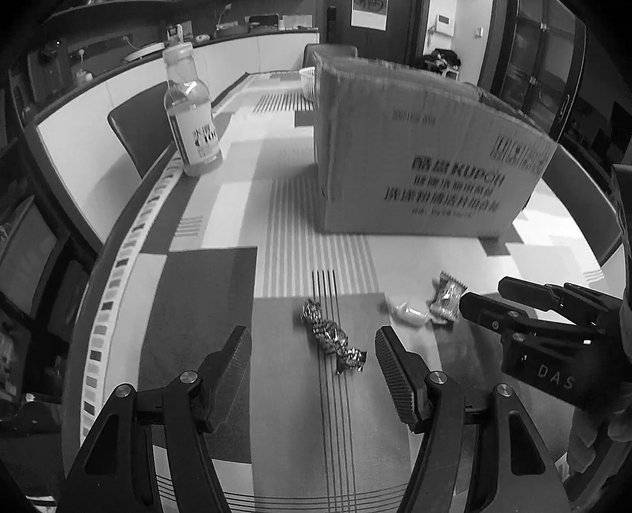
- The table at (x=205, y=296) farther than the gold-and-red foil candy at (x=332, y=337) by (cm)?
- 3.2 cm
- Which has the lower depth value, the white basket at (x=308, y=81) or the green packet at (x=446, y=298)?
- the green packet
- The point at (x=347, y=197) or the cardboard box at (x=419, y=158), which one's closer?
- the cardboard box at (x=419, y=158)
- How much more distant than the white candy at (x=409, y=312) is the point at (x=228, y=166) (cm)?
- 13.2 cm
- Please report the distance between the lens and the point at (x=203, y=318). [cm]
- 18.4 cm
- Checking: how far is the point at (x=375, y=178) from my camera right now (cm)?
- 17.7 cm
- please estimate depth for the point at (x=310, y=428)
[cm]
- 14.0 cm
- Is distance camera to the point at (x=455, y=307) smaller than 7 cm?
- no
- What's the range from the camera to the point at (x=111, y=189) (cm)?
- 67.2 cm
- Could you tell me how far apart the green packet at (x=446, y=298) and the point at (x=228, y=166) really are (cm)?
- 32.0 cm
